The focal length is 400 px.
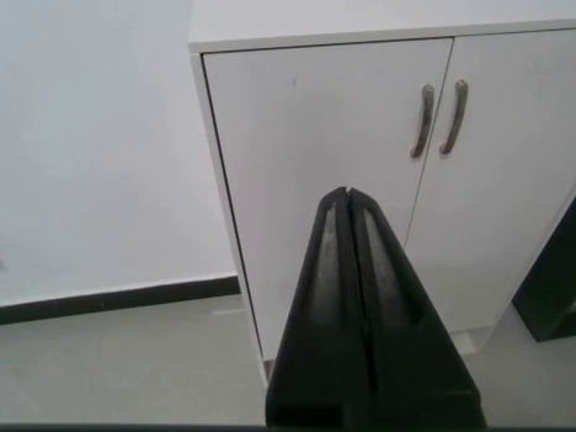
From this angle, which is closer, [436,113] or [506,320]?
[436,113]

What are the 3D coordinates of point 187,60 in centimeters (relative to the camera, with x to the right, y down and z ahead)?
(-15.3, -23.9, 63.6)

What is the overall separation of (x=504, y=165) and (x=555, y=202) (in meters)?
0.137

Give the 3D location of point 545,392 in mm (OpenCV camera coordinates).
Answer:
(566, 387, 852)

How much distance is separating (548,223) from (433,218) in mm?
201

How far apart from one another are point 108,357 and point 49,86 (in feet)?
1.953

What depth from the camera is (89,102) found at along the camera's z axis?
66.9 cm

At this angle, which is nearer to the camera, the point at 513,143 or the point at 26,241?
the point at 513,143

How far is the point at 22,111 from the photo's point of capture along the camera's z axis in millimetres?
669

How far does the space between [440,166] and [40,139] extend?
0.640 meters

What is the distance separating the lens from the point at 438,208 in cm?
53.9

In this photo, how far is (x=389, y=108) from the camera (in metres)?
0.420

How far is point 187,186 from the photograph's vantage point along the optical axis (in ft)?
2.619

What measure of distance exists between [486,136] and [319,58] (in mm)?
229

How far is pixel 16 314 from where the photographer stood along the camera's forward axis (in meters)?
0.984

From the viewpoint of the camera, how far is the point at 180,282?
0.984 metres

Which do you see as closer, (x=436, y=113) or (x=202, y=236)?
(x=436, y=113)

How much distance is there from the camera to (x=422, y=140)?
0.444 metres

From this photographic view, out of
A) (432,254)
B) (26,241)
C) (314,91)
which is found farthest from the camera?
(26,241)

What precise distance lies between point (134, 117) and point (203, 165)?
0.461 ft

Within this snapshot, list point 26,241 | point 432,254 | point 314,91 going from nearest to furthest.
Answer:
1. point 314,91
2. point 432,254
3. point 26,241

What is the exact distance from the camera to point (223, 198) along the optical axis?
461 millimetres

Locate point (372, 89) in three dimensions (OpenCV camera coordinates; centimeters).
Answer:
(8.4, -12.7, 40.3)
